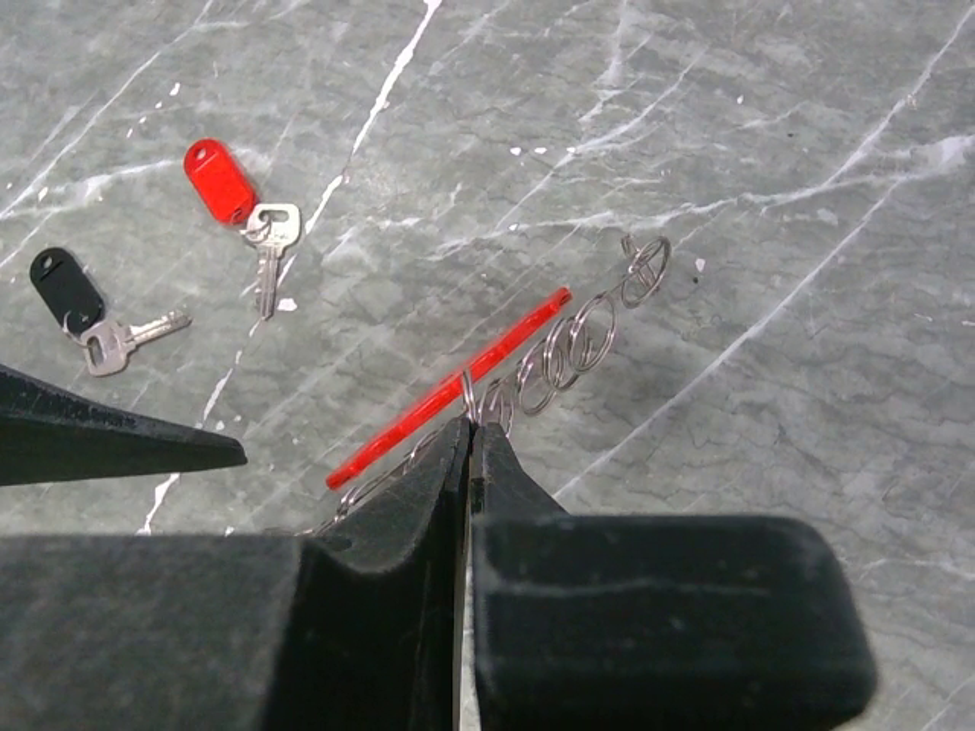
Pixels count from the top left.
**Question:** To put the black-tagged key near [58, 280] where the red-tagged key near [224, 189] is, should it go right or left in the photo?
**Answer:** Right.

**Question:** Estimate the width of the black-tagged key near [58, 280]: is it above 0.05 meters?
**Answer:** No.

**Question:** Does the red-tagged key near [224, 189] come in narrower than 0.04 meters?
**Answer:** Yes.

